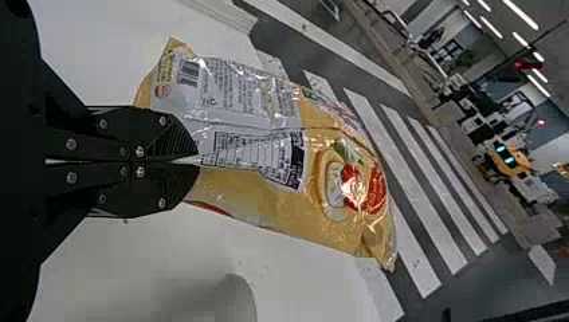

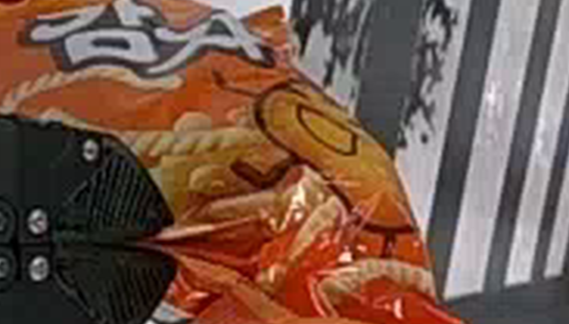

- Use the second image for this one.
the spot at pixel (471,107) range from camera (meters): 2.9
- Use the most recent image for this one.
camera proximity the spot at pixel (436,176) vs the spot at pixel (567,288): spot at pixel (436,176)
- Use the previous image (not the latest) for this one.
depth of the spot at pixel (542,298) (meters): 4.0
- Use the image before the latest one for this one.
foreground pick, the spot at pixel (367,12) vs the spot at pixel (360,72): spot at pixel (360,72)
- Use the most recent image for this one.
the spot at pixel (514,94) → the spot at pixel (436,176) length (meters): 0.9
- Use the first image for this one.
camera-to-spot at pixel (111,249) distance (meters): 0.3
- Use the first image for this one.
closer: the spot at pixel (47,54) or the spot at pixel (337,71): spot at pixel (47,54)
